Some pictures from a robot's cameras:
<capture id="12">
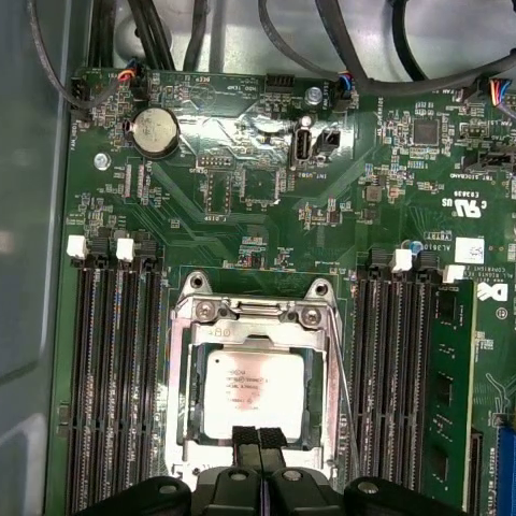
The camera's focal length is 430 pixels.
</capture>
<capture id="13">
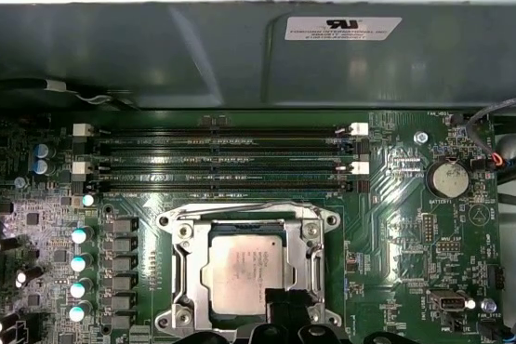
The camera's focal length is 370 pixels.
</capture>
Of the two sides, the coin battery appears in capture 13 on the right.
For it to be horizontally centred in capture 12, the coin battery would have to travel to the right.
